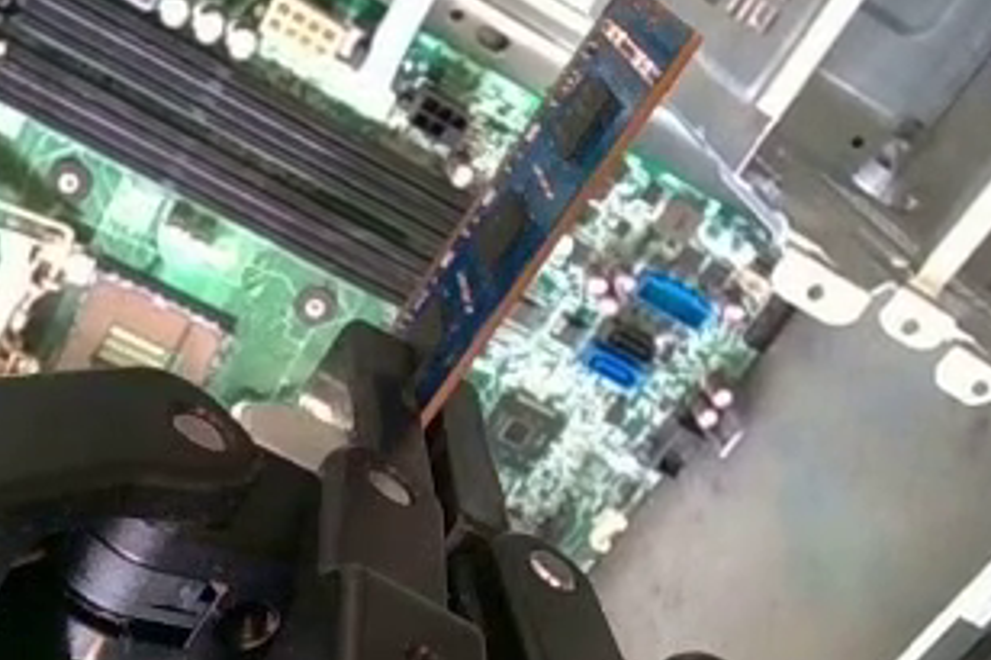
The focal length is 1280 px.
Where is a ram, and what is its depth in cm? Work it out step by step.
Location: (555, 172)
Edges: (415, 384), (664, 8)
Apparent size = √((664 − 415)² + (384 − 8)²) = 451 px
Real size ≈ 4.9 cm
Depth = focal length × real size ÷ apparent size = 1280 × 4.9 ÷ 451 = 13.9 cm
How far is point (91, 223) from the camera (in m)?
0.350
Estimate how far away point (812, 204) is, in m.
0.250
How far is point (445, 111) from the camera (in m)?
0.323
